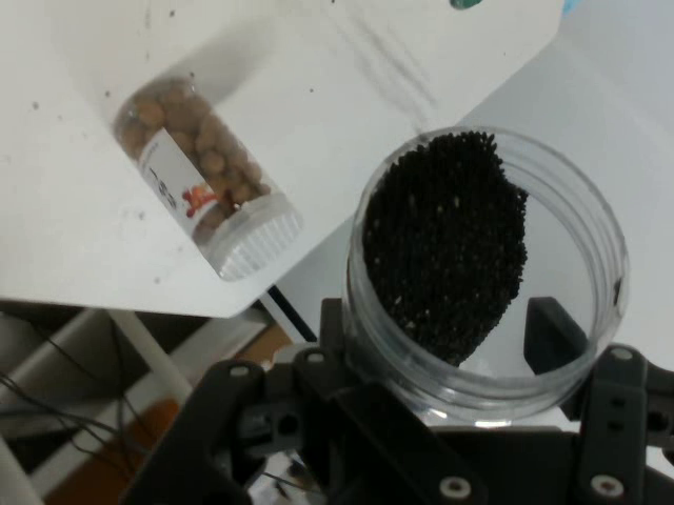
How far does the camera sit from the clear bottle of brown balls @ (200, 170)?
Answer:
38.0 centimeters.
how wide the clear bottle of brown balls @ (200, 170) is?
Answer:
6.2 centimeters.
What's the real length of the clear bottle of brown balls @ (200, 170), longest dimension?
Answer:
13.1 centimeters.
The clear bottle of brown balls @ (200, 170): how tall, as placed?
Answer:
12.0 centimeters.
